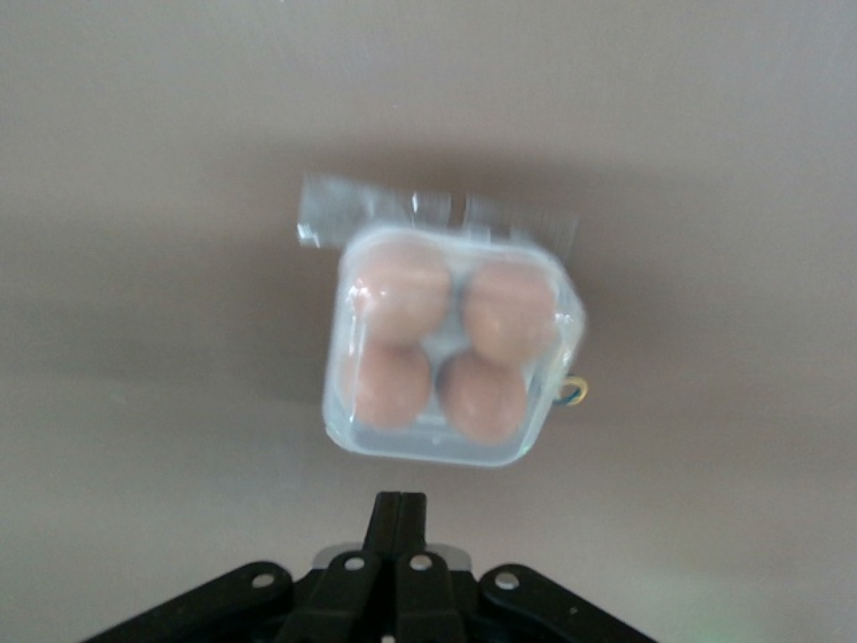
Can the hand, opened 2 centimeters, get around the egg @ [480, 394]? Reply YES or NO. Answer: NO
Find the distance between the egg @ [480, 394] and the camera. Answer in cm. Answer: 23.5 centimeters
